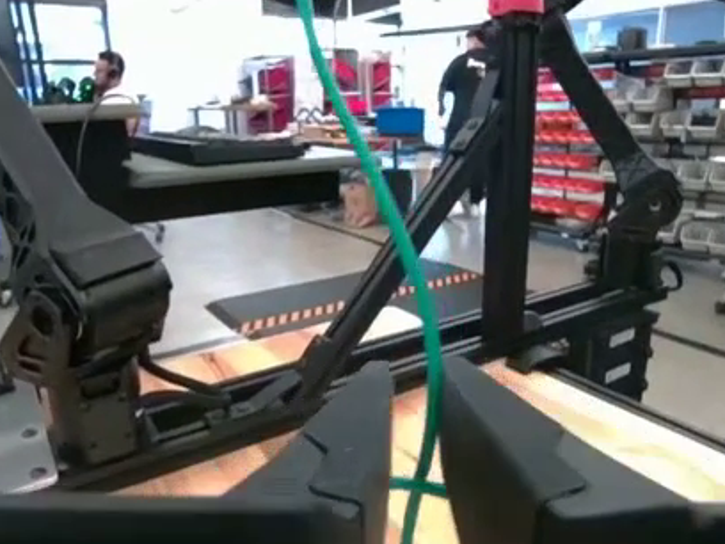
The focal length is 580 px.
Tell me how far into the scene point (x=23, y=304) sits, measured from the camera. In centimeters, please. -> The camera is 33.7 cm from point (x=23, y=304).
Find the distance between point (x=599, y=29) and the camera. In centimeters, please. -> 372.8 cm.
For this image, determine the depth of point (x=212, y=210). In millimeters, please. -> Estimated at 761 mm.
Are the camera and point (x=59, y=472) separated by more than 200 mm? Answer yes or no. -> yes
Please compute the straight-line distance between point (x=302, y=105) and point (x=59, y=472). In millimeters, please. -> Looks like 4809 mm.
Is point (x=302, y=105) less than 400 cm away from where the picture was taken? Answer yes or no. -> no
